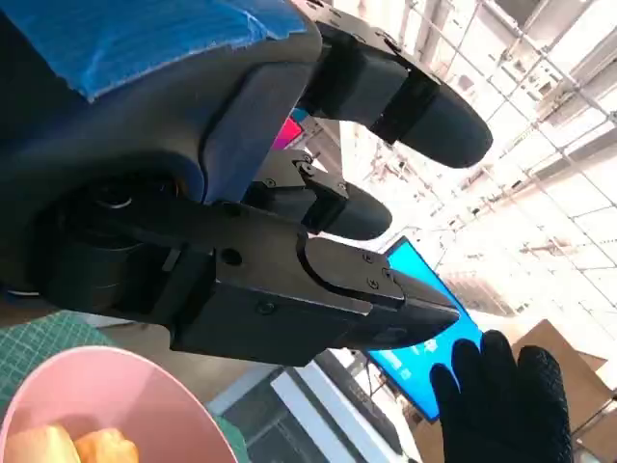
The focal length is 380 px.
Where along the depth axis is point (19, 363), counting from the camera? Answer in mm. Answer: It's roughly 322 mm from the lens.
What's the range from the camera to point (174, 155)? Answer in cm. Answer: Point (174, 155) sits about 6 cm away.
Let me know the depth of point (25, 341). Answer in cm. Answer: The camera is 34 cm from point (25, 341).
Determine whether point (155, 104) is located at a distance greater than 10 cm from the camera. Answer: nope
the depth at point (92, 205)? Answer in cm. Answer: Around 6 cm.
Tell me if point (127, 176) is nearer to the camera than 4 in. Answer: yep
